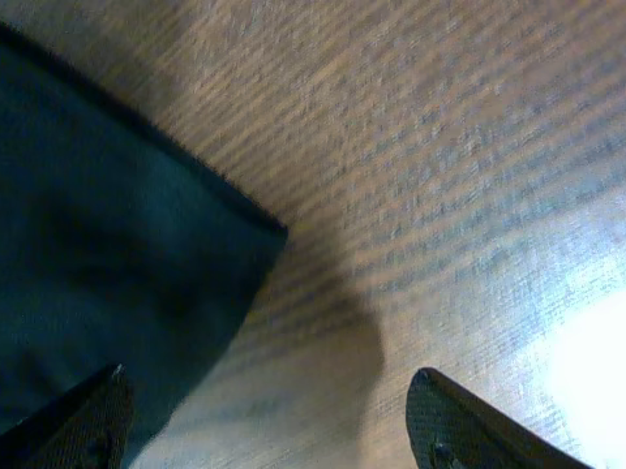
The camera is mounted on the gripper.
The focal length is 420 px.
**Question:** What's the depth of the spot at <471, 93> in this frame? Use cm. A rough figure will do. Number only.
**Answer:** 11

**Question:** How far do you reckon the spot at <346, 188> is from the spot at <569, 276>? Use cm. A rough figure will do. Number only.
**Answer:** 6

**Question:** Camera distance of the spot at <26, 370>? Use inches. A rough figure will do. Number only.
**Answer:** 5

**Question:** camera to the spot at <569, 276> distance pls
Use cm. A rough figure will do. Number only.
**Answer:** 11

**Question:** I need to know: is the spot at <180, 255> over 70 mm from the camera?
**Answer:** Yes.

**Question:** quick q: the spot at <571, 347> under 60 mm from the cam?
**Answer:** No.

